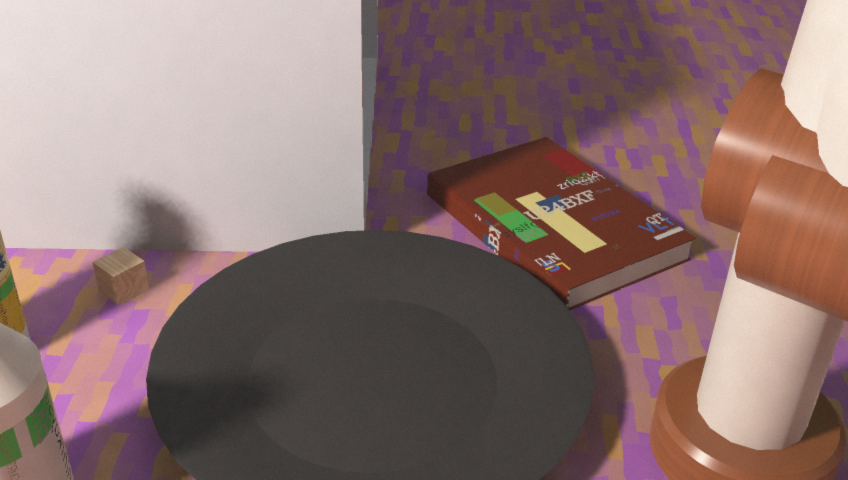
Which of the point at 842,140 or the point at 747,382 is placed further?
the point at 747,382

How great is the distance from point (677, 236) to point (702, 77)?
0.326 meters

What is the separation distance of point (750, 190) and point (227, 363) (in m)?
0.325

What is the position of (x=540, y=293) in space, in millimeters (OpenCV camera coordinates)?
(76, 35, 632)

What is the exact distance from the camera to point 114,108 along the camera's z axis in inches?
24.88

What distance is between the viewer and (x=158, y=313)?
639 mm

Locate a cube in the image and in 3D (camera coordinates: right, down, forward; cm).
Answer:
(121, 275), at (-20.0, 2.3, 63.5)

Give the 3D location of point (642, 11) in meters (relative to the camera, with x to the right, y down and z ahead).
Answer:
(0.250, -0.261, 1.102)

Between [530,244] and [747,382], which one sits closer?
[747,382]

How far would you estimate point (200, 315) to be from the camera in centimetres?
61.0

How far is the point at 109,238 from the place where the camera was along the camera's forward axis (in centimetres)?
69.1

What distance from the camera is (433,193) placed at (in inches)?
29.86

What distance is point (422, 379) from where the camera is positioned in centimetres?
58.7

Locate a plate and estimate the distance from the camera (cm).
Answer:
[370,365], 59.6 cm

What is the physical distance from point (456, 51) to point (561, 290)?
1.392 ft

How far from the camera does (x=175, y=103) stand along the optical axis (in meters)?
0.630

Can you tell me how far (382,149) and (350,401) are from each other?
1.014 feet

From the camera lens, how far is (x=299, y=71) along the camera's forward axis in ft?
2.027

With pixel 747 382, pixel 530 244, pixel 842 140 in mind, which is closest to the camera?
pixel 842 140
